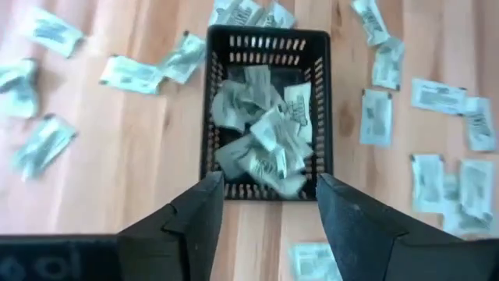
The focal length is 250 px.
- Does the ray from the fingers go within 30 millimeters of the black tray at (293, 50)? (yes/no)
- No.
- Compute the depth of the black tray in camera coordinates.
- 256 millimeters.
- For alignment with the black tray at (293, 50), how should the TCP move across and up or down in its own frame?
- 32 millimeters to the right, 56 millimeters up.
